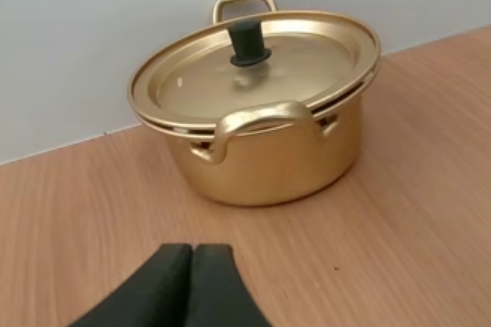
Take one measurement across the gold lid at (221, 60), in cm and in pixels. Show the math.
Real size ≈ 16.8 cm
Edges: (137, 75), (375, 35)
Apparent size = √((375 − 137)² + (75 − 35)²) = 241 px
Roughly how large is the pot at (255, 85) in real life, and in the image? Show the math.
Real size ≈ 16.1 cm
Edges: (182, 170), (357, 22)
Apparent size = √((357 − 182)² + (170 − 22)²) = 229 px
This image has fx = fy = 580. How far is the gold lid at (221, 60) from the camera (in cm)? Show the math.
Distance from the camera = focal length × real size ÷ apparent size = 580 × 16.8 ÷ 241 = 40.4 cm
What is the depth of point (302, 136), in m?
0.32
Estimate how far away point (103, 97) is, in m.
0.49
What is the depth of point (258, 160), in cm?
33.8
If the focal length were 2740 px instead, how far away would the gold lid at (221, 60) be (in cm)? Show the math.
Distance from the camera = focal length × real size ÷ apparent size = 2740 × 16.8 ÷ 241 = 191.0 cm
